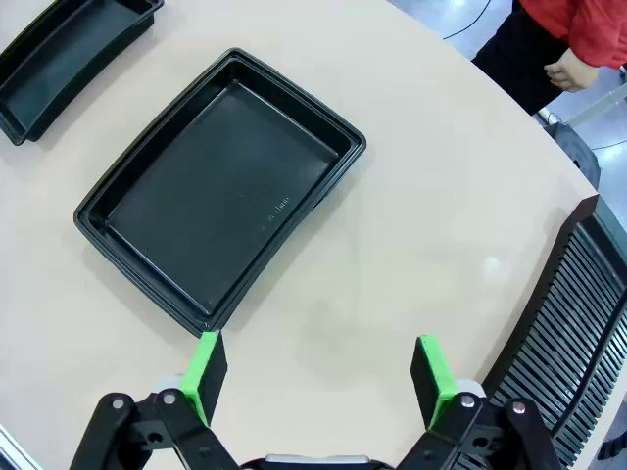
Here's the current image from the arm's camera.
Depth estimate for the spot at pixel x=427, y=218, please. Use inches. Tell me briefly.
The spot at pixel x=427, y=218 sits 11 inches from the camera.
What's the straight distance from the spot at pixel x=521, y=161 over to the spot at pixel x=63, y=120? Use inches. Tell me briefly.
Straight-line distance, the spot at pixel x=521, y=161 to the spot at pixel x=63, y=120: 18 inches.
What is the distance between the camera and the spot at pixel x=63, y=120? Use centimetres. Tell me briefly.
The spot at pixel x=63, y=120 lies at roughly 25 centimetres from the camera.
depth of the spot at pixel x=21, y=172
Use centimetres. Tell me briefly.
From where the picture was taken, the spot at pixel x=21, y=172 is about 24 centimetres away.
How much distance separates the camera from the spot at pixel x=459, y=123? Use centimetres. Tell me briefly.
The camera sees the spot at pixel x=459, y=123 at a depth of 31 centimetres.
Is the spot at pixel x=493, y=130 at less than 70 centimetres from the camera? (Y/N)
Y
